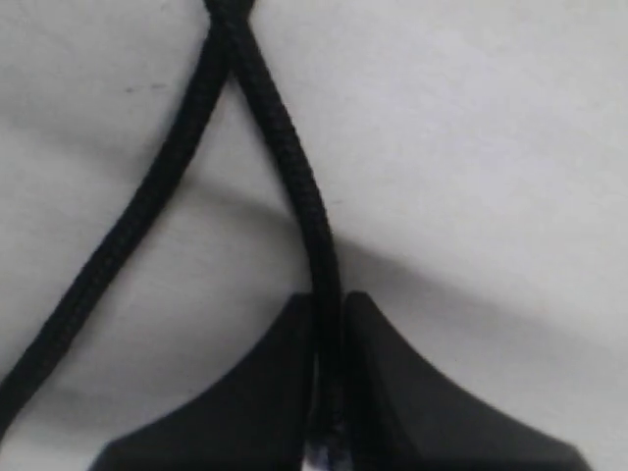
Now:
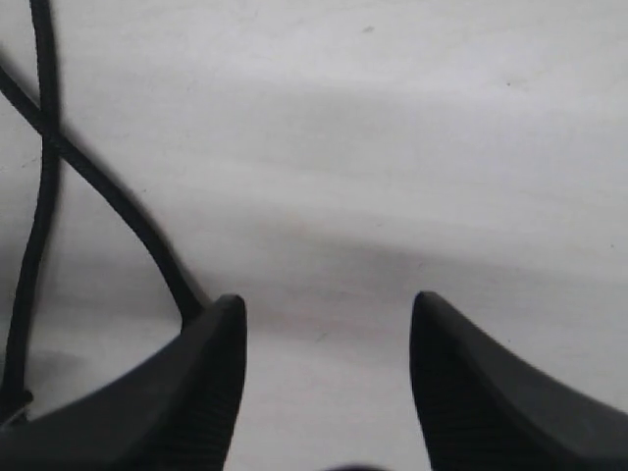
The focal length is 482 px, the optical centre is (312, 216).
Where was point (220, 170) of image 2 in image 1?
[501, 196]
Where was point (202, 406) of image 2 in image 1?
on the gripper
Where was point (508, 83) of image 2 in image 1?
out of view
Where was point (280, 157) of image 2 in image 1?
[592, 203]
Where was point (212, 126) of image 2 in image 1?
[525, 121]
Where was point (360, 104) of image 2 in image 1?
out of view
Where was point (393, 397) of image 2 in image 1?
out of view
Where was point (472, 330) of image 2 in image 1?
on the gripper
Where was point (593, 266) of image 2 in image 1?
out of view
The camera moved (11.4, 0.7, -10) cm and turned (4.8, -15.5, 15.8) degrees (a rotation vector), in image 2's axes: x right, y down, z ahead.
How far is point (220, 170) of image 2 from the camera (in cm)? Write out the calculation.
Match in image 1: (501, 196)
Lens distortion: small
With the camera's turn undone = (501, 196) rotated by (-4.8, 15.5, -15.8) degrees = (661, 158)
Disparity in x = 661 − 220 = 441 px
Pixels from centre = 661 − 312 = 349 px
Depth = (focal length × move right − pixels from centre × move ahead) ÷ disparity = (482 × 11.4 − 349 × (-10)) ÷ 441 = (5494.8 − (-3490)) ÷ 441 = 8984.8 ÷ 441 = 20.4 cm
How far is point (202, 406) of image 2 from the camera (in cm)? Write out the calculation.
Match in image 1: it moves with the camera, so can't triangulate
Estimated depth ≈ 8.1 cm
